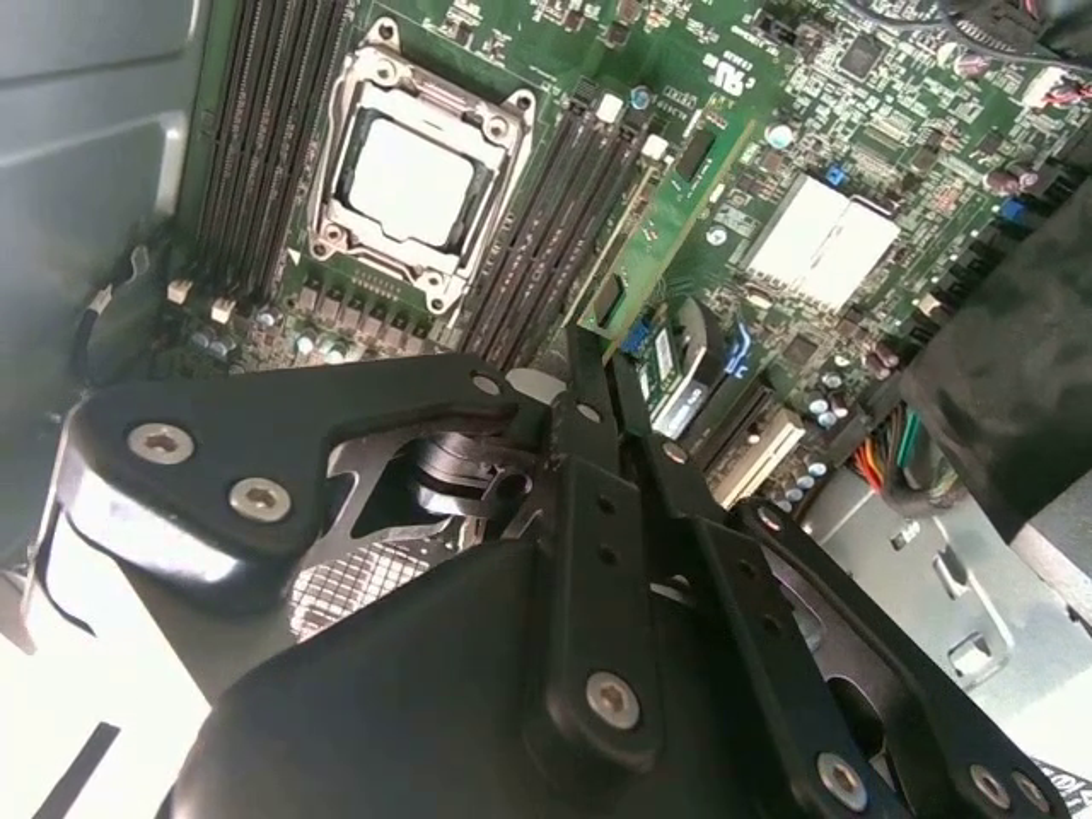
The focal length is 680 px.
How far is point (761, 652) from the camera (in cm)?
8.0
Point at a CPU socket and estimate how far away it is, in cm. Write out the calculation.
Position in the image: (422, 161)
Edges: (366, 262), (450, 85)
Span in the image = √((450 - 366)² + (262 - 85)²) = 196 px
Physical span ≈ 8.1 cm
Distance from the camera = focal length · physical span / span in the image = 680 · 8.1 / 196 = 28.1 cm
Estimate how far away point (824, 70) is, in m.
0.242
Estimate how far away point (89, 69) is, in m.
0.204
